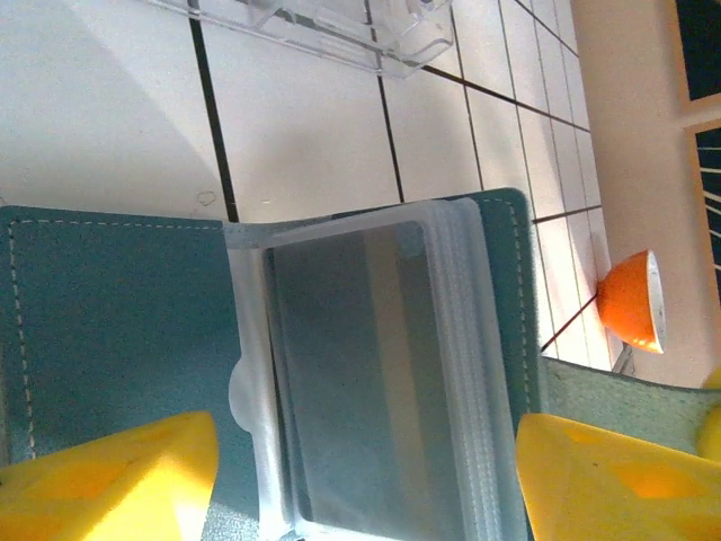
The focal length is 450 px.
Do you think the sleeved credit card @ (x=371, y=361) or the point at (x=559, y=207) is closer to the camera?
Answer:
The sleeved credit card @ (x=371, y=361) is closer to the camera.
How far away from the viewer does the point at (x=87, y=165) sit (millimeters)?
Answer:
Close to 109 mm.
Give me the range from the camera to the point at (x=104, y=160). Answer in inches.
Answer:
Looks like 4.4 in.
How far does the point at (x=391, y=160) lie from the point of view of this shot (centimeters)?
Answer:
About 21.4 cm from the camera.
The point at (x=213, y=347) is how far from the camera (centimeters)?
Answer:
Close to 12.0 cm.
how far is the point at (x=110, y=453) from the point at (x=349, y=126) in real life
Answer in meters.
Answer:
That's roughly 0.156 m.
